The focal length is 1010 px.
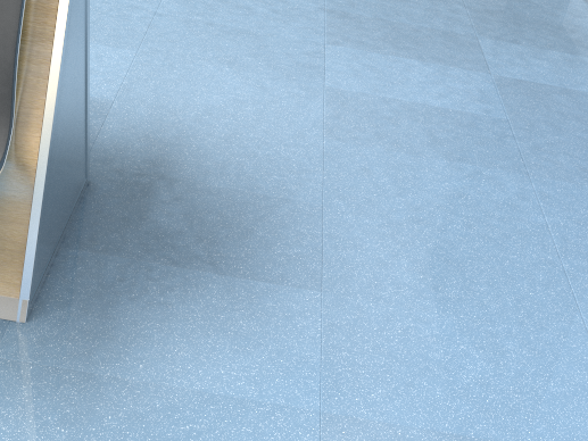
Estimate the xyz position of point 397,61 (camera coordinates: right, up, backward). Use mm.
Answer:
(442, 678, -4367)

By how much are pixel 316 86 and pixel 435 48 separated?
902mm

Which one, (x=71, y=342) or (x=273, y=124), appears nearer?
(x=71, y=342)

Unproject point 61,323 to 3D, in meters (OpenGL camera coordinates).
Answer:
(-0.55, -0.24, -2.36)

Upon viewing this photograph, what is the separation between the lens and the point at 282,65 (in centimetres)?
408

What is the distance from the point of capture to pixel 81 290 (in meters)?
2.49

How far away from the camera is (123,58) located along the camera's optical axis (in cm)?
384

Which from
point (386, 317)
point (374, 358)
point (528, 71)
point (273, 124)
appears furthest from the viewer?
point (528, 71)

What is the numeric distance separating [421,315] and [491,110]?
1.62 m

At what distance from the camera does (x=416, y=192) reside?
10.8 feet

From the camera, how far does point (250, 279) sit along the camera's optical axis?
8.78ft

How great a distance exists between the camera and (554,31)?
17.0 ft

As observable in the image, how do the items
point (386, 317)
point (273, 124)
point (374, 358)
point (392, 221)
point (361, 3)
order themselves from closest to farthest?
point (374, 358), point (386, 317), point (392, 221), point (273, 124), point (361, 3)

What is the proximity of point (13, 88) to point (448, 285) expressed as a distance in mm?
1310

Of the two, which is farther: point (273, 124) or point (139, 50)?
point (139, 50)

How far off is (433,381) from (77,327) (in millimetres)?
861

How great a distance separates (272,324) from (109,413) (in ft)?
1.77

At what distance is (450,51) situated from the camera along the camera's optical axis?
4614 mm

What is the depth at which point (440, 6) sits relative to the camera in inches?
205

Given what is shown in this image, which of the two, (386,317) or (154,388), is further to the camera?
(386,317)

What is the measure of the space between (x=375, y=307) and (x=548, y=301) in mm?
537

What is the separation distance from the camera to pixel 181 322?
8.04ft

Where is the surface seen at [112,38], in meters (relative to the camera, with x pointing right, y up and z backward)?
(-0.72, 0.72, -4.00)
